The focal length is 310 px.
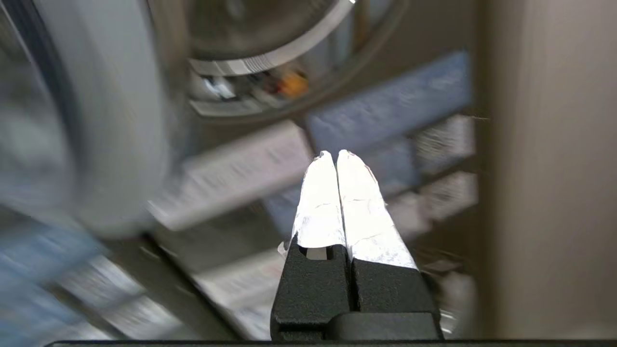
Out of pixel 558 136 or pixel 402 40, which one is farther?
pixel 558 136

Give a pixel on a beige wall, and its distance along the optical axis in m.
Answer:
(544, 169), 0.687 m

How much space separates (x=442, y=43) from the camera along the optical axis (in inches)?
19.57

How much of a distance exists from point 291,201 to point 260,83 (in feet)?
0.709

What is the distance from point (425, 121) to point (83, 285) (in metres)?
0.699

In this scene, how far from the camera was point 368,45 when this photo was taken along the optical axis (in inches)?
18.18

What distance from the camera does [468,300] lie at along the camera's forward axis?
0.910 m

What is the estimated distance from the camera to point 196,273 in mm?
623

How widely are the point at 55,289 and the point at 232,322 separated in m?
0.354

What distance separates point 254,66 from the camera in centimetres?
43.3

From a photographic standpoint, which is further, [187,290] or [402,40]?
[187,290]

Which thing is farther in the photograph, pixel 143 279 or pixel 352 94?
pixel 143 279

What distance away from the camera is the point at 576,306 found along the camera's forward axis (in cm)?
103.9

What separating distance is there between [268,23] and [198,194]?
0.947 feet

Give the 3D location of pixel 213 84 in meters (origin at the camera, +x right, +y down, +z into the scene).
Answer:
(-0.132, -0.124, 0.432)

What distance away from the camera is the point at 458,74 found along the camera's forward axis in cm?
53.1

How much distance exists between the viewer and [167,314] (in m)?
0.680

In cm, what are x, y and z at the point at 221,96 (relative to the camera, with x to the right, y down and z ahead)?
(-12.5, -10.9, 44.3)
